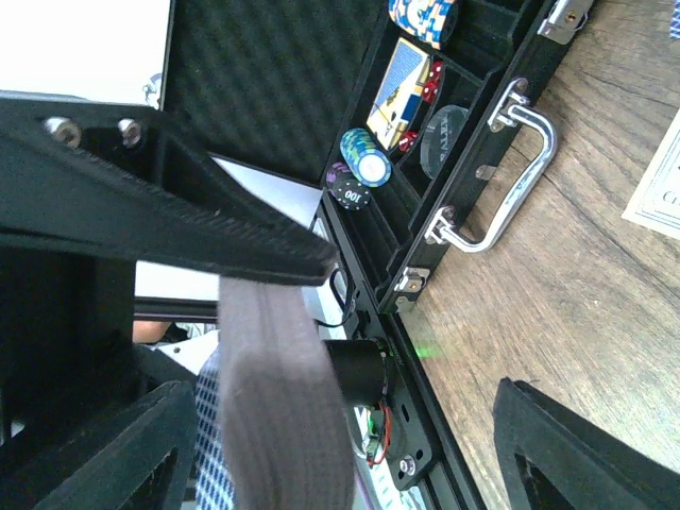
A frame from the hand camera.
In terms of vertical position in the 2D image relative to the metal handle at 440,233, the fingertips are further down.
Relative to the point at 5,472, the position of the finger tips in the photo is higher.
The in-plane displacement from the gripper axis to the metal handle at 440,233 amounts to 7.3 centimeters right and 4.6 centimeters down.
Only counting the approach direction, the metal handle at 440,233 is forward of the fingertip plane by 21.9 centimeters.
